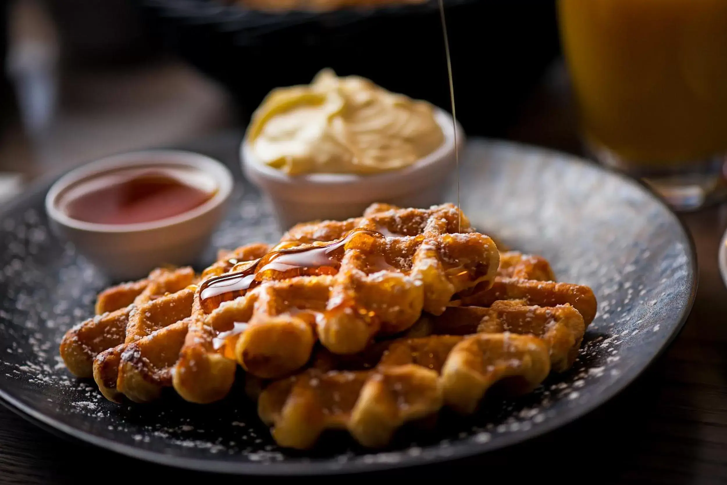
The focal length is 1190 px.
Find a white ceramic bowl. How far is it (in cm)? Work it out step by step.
Location: (355, 187)
Edges: (268, 195), (451, 169)
Span in pixels = sqrt((451 - 268)**2 + (195 - 169)**2) = 185 px
True span ~ 6.8 cm
Distance from the camera = focal length * true span / span in pixels = 1190 * 6.8 / 185 = 43.7 cm
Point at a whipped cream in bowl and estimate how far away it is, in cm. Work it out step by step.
Location: (347, 150)
Edges: (240, 150), (461, 145)
Span in pixels = sqrt((461 - 240)**2 + (150 - 145)**2) = 221 px
True span ~ 8.2 cm
Distance from the camera = focal length * true span / span in pixels = 1190 * 8.2 / 221 = 44.2 cm
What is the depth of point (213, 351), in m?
0.325
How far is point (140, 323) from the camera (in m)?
0.352
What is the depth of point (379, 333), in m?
0.332
